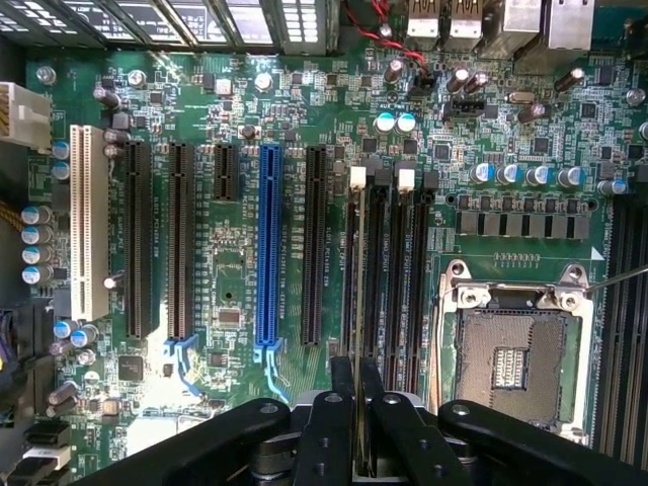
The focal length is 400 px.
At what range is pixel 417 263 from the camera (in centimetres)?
18.4

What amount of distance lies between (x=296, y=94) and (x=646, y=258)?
0.587ft

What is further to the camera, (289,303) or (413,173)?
(289,303)

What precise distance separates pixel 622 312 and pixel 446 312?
0.08 metres

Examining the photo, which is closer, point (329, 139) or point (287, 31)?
point (287, 31)

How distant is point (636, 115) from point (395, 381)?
16.5 centimetres

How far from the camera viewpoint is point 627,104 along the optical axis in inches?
7.10

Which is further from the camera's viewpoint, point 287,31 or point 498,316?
point 498,316

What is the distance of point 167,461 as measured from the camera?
0.08 meters

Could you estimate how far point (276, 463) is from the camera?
94mm

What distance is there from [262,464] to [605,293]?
0.18 m

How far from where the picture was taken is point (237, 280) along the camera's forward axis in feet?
0.62

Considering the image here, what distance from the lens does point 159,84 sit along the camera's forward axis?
0.596ft

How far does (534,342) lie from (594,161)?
3.49 inches

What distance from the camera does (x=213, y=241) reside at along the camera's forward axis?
0.19m

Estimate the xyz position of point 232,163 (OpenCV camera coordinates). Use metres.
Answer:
(-0.040, -0.037, 0.177)

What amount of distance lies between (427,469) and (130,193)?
16.1 cm

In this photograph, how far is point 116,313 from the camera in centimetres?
19.0

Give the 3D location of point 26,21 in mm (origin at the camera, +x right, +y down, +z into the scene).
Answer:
(-119, -91, 159)

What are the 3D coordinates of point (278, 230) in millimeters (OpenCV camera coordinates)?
(-20, -8, 183)

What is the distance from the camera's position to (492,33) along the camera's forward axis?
161mm
